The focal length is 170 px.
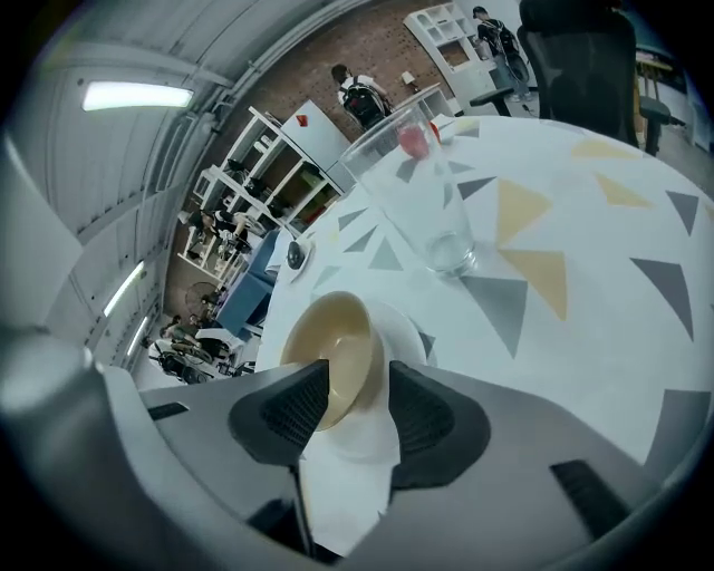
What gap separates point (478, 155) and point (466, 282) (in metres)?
0.234

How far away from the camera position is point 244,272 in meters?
1.090

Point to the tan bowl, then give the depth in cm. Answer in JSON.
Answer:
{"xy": [336, 336], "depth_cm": 17.6}

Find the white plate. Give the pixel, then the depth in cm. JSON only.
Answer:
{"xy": [409, 338], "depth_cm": 13.7}

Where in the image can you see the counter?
[580, 258]

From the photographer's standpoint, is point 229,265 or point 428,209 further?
point 229,265

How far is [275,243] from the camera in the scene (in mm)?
1359

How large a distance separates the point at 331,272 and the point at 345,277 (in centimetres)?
4.4

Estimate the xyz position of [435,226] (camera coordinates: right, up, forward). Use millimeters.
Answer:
(54, 37, 111)

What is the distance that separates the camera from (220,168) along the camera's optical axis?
167.4cm

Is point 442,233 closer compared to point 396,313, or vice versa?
point 442,233

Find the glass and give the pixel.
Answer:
(430, 213)

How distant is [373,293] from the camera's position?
0.202 meters

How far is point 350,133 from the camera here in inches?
83.08

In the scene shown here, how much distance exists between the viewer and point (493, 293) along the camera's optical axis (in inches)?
4.47

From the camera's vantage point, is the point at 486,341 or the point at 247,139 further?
the point at 247,139

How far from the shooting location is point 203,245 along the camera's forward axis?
242.0cm

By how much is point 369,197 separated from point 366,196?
22 millimetres

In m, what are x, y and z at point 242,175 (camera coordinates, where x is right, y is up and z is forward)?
(-1.869, 1.663, 2.137)

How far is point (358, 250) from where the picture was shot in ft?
0.905

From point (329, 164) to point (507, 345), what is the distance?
2492 mm
